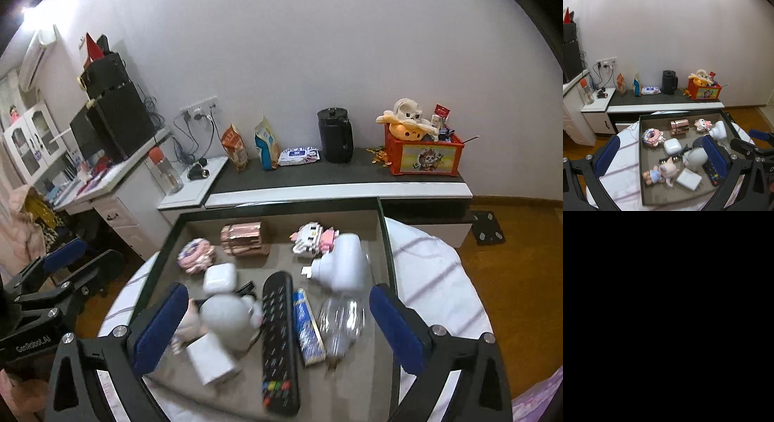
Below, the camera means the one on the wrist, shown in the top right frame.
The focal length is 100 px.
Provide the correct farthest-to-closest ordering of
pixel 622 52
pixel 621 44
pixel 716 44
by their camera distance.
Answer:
1. pixel 716 44
2. pixel 622 52
3. pixel 621 44

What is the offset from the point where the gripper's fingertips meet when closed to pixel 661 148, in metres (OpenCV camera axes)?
(-0.006, 0.084, 0.130)

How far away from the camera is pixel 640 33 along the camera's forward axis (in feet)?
2.426

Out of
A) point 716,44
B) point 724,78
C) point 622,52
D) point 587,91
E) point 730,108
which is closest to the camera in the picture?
point 587,91

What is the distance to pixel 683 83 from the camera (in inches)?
45.65

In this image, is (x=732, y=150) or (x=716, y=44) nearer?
(x=732, y=150)

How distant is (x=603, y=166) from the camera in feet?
0.197

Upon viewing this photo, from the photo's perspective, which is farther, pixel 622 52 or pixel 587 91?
pixel 622 52

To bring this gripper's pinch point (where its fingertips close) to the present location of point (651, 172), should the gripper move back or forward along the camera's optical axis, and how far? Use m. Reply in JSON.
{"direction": "forward", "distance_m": 0.053}

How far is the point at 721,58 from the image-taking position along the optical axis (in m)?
1.006

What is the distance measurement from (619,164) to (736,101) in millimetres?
1912

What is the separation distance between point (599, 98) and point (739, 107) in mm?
2267

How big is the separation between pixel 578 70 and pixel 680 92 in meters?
1.149

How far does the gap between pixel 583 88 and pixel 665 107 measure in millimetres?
798

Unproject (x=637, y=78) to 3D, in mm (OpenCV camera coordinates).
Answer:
(-297, -266, 906)

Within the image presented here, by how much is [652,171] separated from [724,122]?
10.77 inches

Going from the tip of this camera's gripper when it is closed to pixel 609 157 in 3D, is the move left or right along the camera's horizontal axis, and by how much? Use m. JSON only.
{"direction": "left", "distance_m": 0.044}

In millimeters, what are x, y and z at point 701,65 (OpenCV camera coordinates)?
(382, -450, 1049)

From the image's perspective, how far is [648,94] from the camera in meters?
1.022

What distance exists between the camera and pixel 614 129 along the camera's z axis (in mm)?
944

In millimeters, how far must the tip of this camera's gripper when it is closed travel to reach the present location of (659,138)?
137

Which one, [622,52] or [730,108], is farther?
[730,108]

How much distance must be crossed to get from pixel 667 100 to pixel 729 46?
1039mm

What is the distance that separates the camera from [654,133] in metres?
0.270

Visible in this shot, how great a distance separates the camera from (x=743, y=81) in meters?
1.258

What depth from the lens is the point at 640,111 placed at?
833 mm

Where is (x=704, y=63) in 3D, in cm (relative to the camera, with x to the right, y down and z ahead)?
(41.9, -48.4, 103.1)
